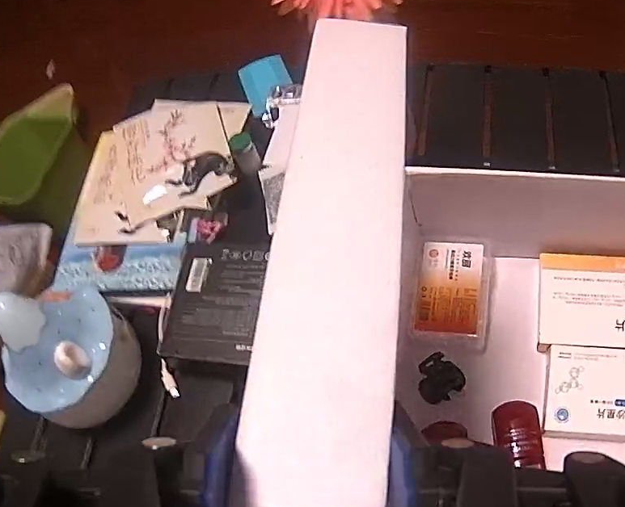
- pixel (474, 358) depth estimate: 0.431 metres
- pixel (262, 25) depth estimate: 1.511 metres
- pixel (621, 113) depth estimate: 0.512 metres
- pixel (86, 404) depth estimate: 0.429 metres
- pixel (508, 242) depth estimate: 0.440 metres
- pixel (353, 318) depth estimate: 0.126 metres
